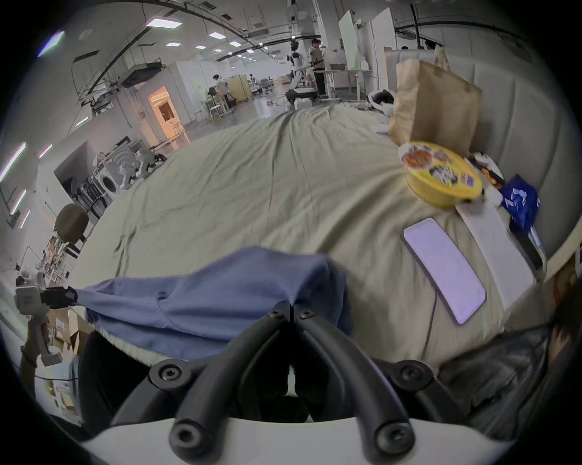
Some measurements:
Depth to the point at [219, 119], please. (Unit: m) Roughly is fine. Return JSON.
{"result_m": 4.34}
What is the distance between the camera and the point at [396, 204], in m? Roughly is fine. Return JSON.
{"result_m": 0.27}
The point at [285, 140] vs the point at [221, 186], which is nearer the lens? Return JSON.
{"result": "point at [221, 186]"}
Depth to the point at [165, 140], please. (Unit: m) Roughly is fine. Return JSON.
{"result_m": 5.16}
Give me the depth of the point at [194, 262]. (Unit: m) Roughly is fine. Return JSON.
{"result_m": 0.28}
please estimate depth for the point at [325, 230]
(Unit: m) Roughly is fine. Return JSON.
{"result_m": 0.26}
